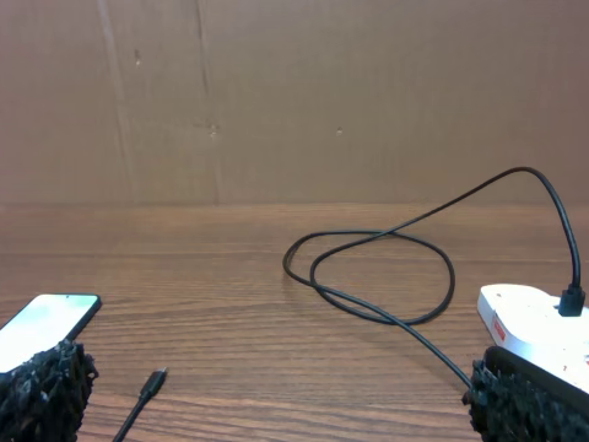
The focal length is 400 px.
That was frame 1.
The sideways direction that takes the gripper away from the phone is right.
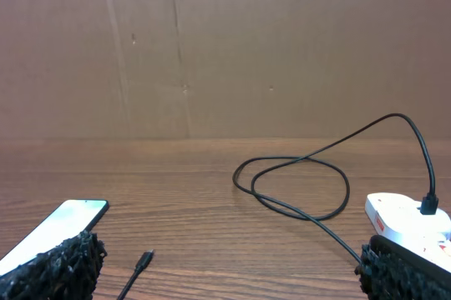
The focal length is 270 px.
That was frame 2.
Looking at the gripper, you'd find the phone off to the left in this shot.
